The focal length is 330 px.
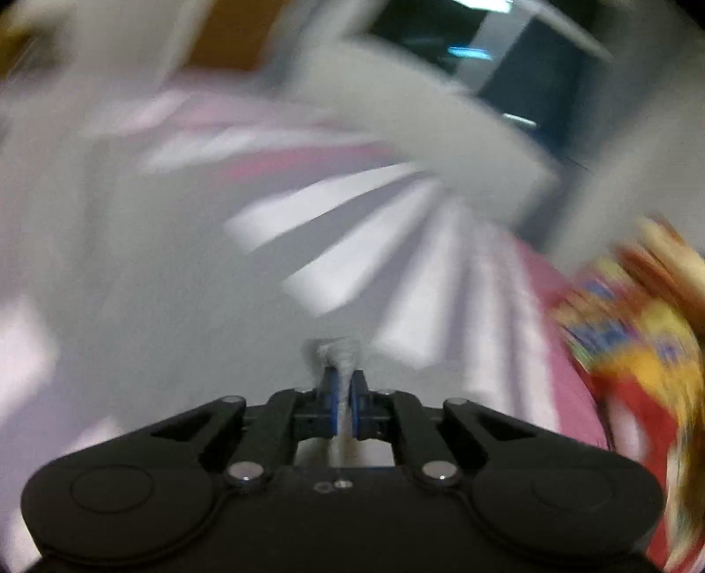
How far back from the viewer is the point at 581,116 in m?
1.408

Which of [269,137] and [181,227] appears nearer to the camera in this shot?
[181,227]

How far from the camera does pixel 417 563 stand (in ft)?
0.112

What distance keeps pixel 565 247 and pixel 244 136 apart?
80.43 inches

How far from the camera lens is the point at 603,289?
0.634m

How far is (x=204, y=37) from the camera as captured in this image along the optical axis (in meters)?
1.370

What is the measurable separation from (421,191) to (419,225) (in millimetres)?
321

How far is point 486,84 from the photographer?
1.619 m

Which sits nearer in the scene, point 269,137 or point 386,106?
point 269,137

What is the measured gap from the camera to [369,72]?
1775 millimetres

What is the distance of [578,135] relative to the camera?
4.767ft

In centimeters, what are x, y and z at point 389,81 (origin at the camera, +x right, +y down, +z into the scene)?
(27.9, -139.2, 176.7)

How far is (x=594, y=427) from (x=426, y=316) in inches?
14.41

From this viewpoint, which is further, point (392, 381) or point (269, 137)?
point (269, 137)

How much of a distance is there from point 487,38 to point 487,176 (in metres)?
0.975

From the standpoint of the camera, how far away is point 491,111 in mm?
1683

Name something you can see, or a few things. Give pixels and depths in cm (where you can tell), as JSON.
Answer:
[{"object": "package", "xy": [639, 335]}, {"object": "grey pants", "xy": [154, 287], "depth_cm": 21.9}]

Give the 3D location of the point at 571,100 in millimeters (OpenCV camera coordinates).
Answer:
(1437, -1265, 1442)
